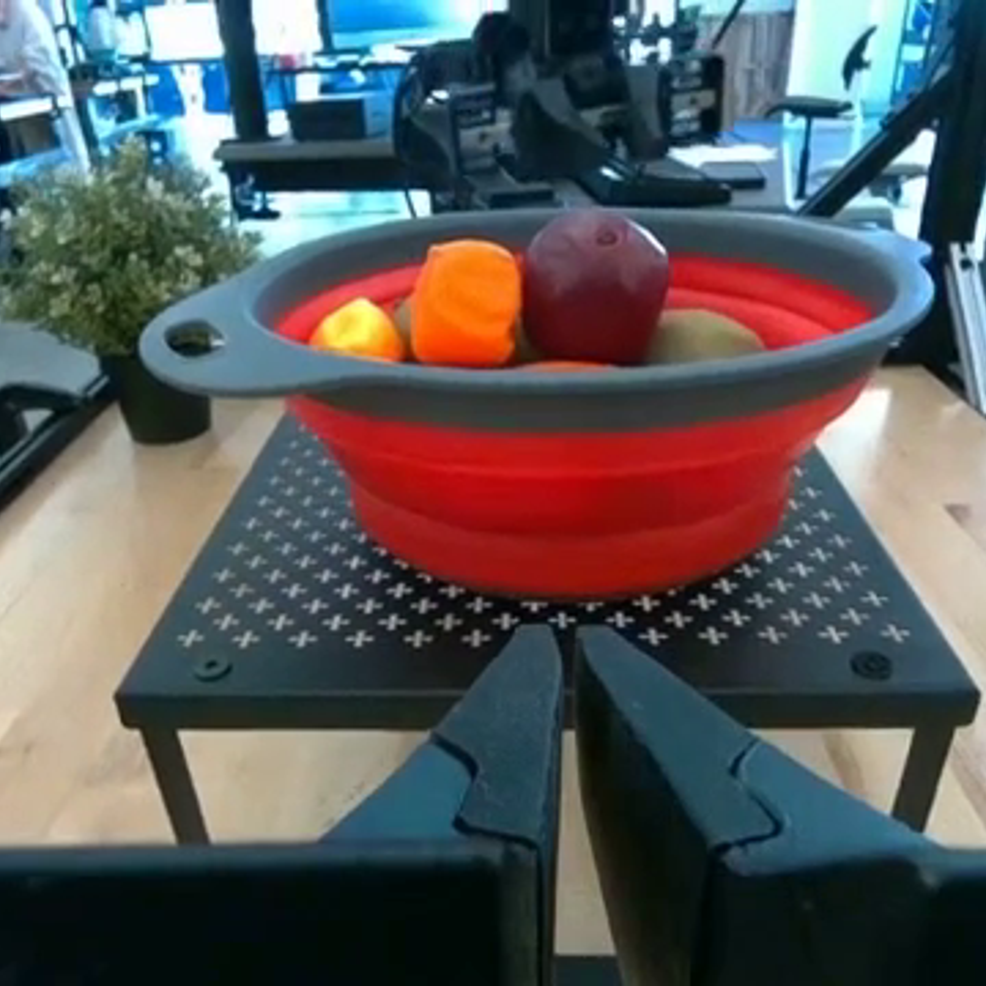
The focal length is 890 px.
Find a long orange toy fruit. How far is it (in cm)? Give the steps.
Pixel: (466, 283)
Opposite edges: (412, 304), (519, 304)
Span in pixels = 519 − 412 = 107 px
Real span ≈ 3.2 cm
Depth = focal length × real span / span in pixels = 890 × 3.2 / 107 = 26.6 cm
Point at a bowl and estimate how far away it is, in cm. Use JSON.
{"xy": [554, 483], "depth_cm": 21.1}
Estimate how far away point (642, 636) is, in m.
0.240
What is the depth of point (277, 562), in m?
0.281
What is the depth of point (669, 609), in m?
0.251
